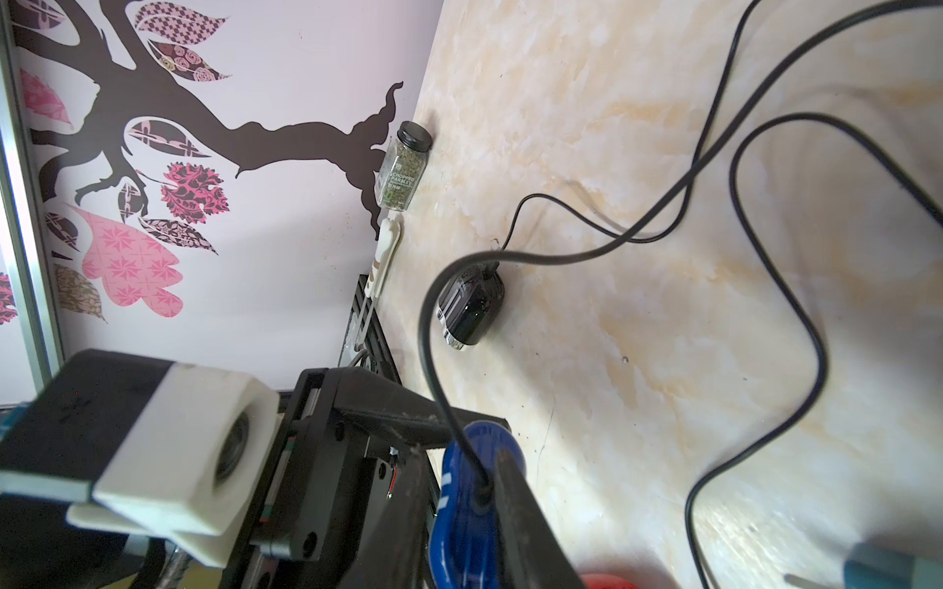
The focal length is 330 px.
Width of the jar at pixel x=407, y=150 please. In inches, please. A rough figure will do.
About 2in across.
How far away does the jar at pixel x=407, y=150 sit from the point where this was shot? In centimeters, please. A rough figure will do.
About 41cm from the camera.
